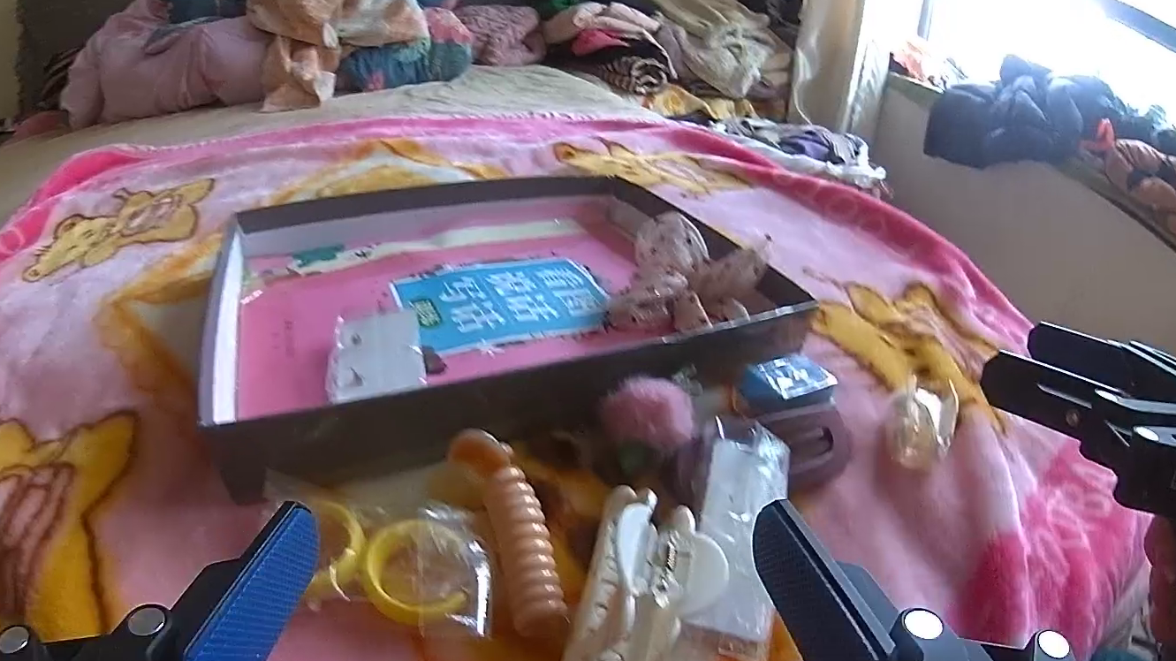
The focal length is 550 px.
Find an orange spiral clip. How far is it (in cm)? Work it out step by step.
Pixel: (522, 550)
Opposite edges: (494, 540), (546, 520)
Size in pixels = √((546 - 494)² + (540 - 520)²) = 56 px
Actual size ≈ 1.8 cm
Distance from the camera = focal length × actual size / size in pixels = 550 × 1.8 / 56 = 17.7 cm
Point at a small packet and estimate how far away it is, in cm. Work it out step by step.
Pixel: (375, 353)
Opposite edges: (327, 361), (420, 344)
Size in pixels = √((420 - 327)² + (361 - 344)²) = 95 px
Actual size ≈ 4.5 cm
Distance from the camera = focal length × actual size / size in pixels = 550 × 4.5 / 95 = 26.1 cm
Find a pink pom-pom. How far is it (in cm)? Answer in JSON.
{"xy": [634, 413], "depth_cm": 20.7}
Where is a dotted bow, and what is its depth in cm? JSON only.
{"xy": [673, 277], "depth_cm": 29.5}
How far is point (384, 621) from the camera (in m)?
0.156
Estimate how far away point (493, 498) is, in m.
0.184
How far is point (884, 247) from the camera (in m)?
0.460
